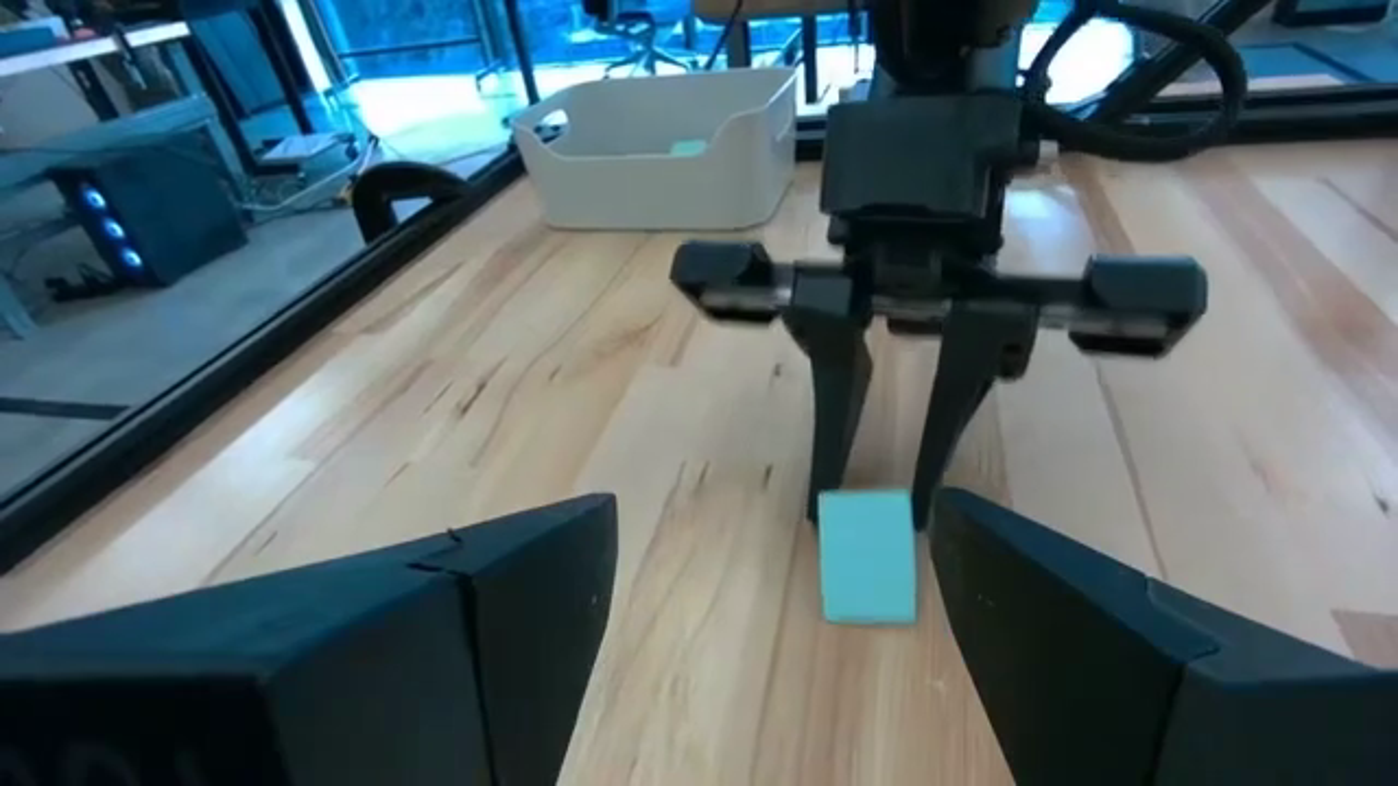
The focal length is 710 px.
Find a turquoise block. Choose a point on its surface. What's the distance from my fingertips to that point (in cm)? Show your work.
Where the fingertips would meet: at (772, 524), depth ≈ 11.0 cm
Turquoise block: at (866, 516), depth ≈ 23.7 cm
Ahead = object depth - fingertip depth = 23.7 - 11.0 = 12.7 cm
Right of the fingertips ≈ 4.3 cm
Down from the fingertips ≈ 2.0 cm
Total distance = sqrt(ahead^2 + right^2 + down^2) = sqrt(12.7^2 + 4.3^2 + 2.0^2) = 13.6 cm
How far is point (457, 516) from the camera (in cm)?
29.5
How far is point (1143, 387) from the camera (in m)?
0.31
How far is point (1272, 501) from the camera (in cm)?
24.9
